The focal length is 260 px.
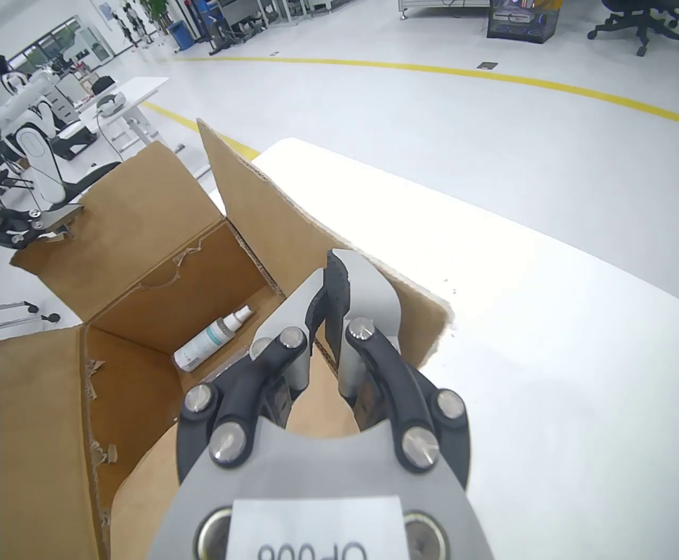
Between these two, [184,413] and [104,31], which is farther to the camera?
[104,31]

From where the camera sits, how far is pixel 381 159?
153.6cm

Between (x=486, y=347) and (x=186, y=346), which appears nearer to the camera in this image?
(x=486, y=347)

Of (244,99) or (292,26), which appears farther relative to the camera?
(292,26)

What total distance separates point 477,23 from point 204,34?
4864 millimetres

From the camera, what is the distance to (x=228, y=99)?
2.809m

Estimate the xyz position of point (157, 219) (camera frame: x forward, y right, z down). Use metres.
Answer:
(0.321, -0.218, -0.063)

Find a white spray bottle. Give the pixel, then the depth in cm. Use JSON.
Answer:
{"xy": [211, 340], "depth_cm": 38.7}

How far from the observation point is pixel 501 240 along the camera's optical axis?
375mm

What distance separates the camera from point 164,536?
43 mm

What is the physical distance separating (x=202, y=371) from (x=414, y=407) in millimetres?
422

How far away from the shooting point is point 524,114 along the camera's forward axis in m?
1.404

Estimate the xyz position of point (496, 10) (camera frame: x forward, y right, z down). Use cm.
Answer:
(185.1, 139.9, -212.9)

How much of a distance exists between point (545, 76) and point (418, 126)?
964 mm

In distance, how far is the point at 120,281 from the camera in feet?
1.048

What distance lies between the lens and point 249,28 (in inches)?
166.02

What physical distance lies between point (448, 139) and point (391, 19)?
2.595 meters

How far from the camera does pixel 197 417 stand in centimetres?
6.4
